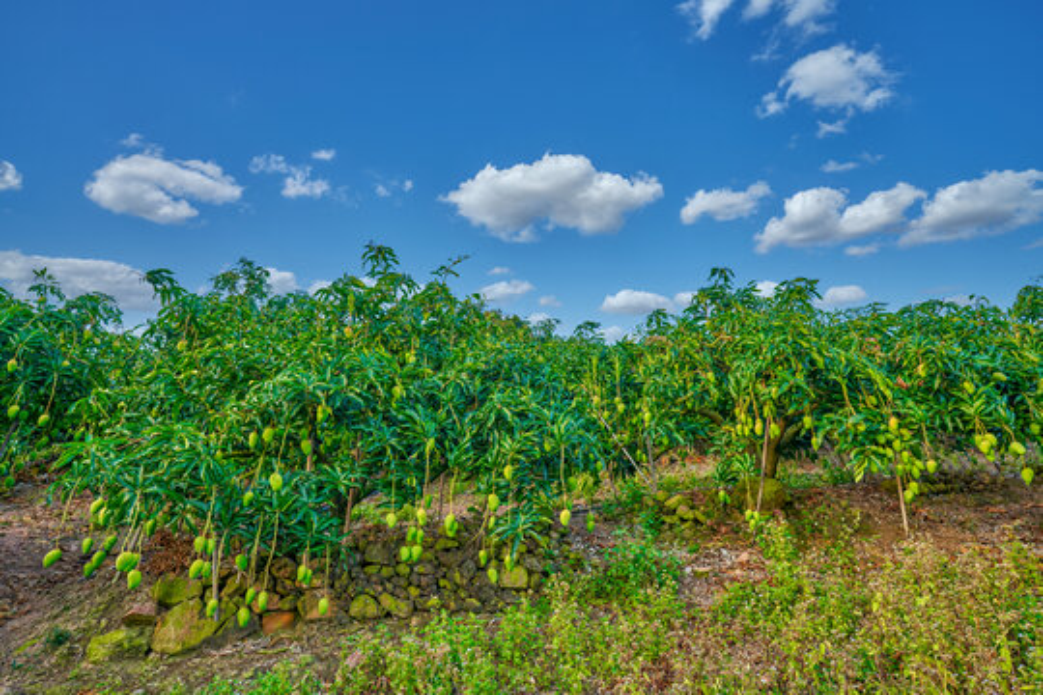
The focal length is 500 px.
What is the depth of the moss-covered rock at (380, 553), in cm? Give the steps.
Edge pixels: (363, 555), (394, 555)
Actual size ≈ 27.6 cm
Size in the image = 394 - 363 = 31 px
Distance from the camera = focal length × actual size / size in the image = 500 × 27.6 / 31 = 445.2 cm
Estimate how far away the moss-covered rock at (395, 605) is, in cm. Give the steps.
Edge pixels: (378, 600), (412, 612)
Actual size ≈ 29.7 cm
Size in the image = √((412 - 378)² + (612 - 600)²) = 36 px
Distance from the camera = focal length × actual size / size in the image = 500 × 29.7 / 36 = 412.5 cm
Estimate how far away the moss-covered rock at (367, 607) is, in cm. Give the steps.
Edge pixels: (347, 612), (382, 612)
Actual size ≈ 28.1 cm
Size in the image = 382 - 347 = 35 px
Distance from the camera = focal length × actual size / size in the image = 500 × 28.1 / 35 = 401.4 cm
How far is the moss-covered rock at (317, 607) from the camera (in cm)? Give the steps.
Edge pixels: (297, 606), (337, 606)
Actual size ≈ 31.9 cm
Size in the image = 337 - 297 = 40 px
Distance from the camera = focal length × actual size / size in the image = 500 × 31.9 / 40 = 398.8 cm
